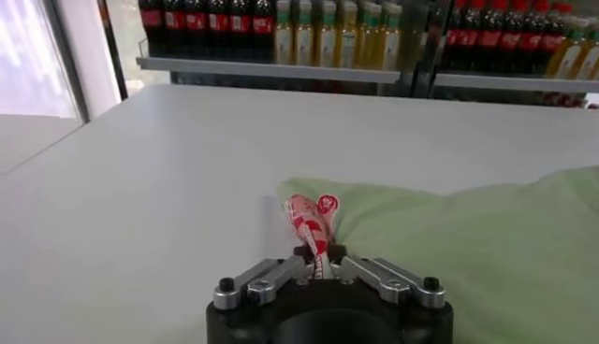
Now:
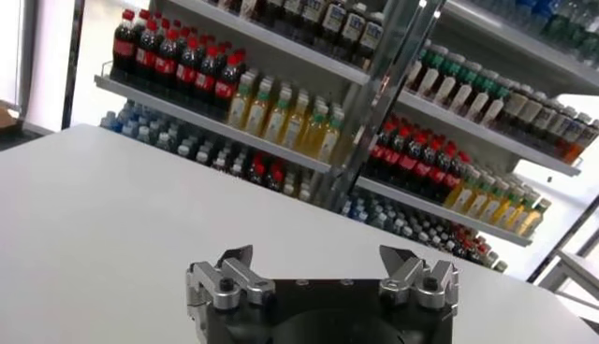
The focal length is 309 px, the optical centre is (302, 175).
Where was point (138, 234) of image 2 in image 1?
[259, 160]
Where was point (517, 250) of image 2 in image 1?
out of view
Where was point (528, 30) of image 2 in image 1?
out of view
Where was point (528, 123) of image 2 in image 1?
out of view
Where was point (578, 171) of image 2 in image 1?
out of view
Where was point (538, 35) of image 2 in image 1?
out of view
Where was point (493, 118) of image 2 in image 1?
out of view
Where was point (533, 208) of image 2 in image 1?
out of view
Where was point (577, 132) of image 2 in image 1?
out of view
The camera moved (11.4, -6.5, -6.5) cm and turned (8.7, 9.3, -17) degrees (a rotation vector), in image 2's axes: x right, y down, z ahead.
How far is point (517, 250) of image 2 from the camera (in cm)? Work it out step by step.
In image 1: out of view, so can't triangulate
Estimated depth ≈ 202.5 cm
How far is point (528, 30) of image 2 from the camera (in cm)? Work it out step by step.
In image 1: out of view, so can't triangulate
Estimated depth ≈ 108.0 cm
